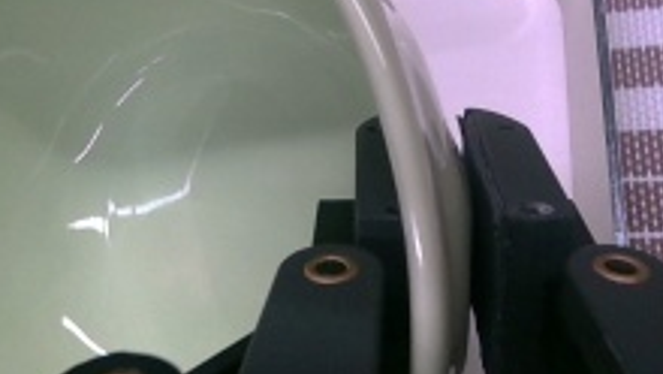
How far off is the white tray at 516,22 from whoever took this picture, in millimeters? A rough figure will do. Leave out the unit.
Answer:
164
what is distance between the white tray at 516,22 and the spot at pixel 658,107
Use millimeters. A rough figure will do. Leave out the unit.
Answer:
41
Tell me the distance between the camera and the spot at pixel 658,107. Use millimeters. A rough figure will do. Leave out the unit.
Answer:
145
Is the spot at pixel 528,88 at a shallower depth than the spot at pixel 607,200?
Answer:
No
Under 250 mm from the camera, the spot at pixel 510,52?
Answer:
Yes
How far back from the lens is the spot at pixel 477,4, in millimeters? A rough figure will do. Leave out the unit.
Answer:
169
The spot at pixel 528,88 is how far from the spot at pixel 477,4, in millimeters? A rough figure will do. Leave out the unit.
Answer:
30
